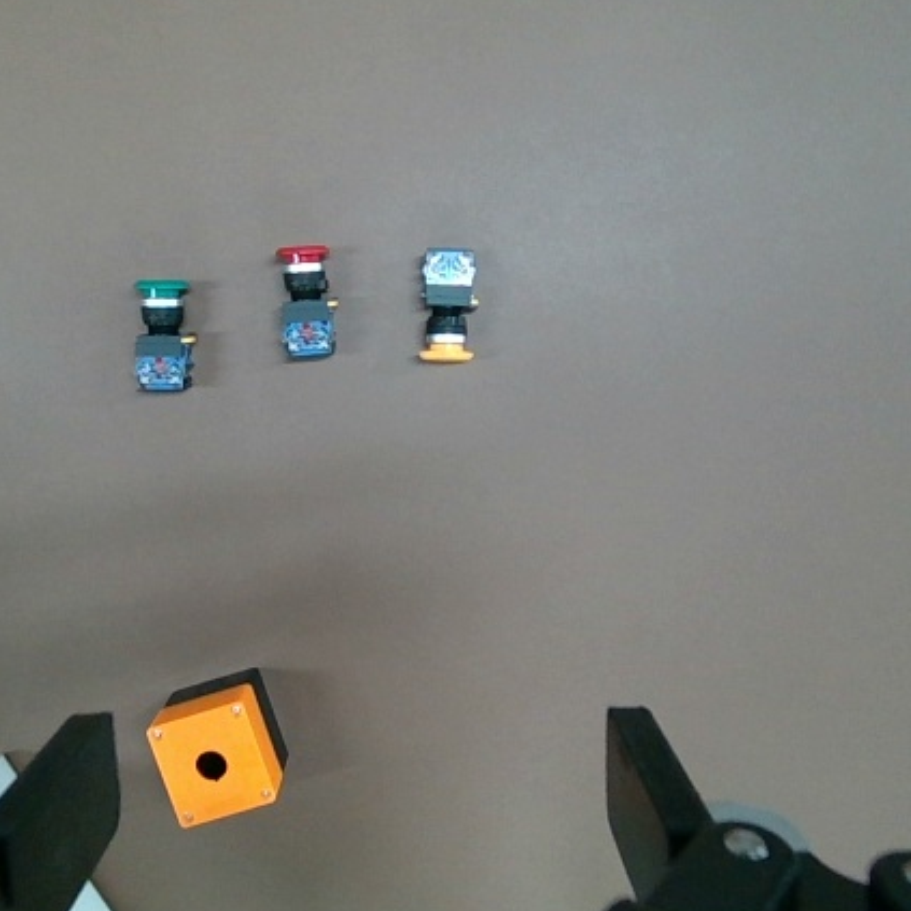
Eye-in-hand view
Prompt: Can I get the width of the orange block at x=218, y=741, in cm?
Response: about 8.6 cm

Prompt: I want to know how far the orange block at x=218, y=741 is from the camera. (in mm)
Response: about 580 mm

